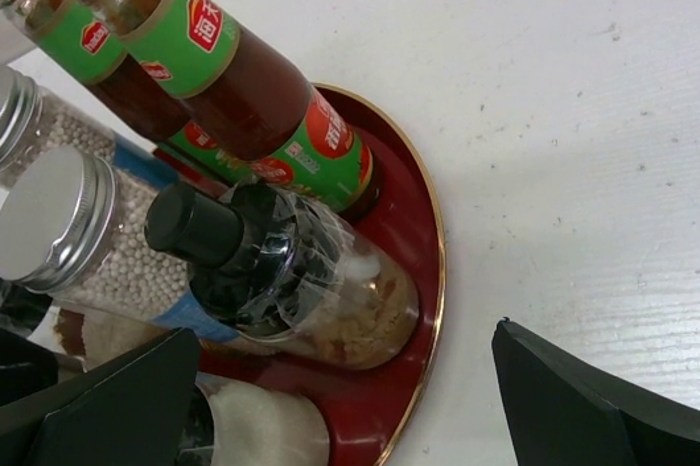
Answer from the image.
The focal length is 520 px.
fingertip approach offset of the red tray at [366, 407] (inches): 1.5
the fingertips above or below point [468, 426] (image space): above
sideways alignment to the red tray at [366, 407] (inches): right: 0.3
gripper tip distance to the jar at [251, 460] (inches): 4.1
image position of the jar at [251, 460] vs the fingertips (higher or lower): lower
